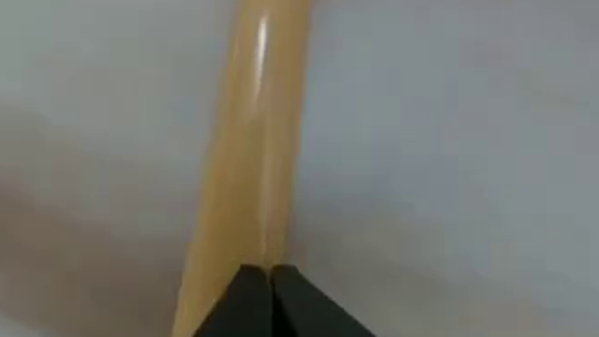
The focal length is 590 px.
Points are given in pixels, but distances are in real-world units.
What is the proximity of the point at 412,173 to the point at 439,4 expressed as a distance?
32 millimetres

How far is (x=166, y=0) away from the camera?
113 mm

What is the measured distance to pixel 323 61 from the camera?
0.375 feet

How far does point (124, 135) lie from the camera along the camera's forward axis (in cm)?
11.1

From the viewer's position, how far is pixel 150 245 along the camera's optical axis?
110 mm

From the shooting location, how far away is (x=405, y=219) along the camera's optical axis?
0.371ft

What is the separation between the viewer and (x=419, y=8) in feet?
0.380

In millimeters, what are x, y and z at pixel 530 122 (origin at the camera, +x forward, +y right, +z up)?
(115, 41, 8)

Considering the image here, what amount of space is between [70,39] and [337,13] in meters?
0.052

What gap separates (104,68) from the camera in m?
0.112

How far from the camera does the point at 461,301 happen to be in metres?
0.113

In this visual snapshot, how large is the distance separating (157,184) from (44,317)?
3.5cm

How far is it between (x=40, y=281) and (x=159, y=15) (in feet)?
0.188

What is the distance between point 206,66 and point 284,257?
0.039 m

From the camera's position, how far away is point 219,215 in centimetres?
10.6

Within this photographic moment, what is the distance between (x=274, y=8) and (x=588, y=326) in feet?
0.264

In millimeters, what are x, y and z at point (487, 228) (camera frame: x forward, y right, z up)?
(114, 33, -11)

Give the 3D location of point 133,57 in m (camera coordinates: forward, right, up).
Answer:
(0.112, -0.032, 0.022)
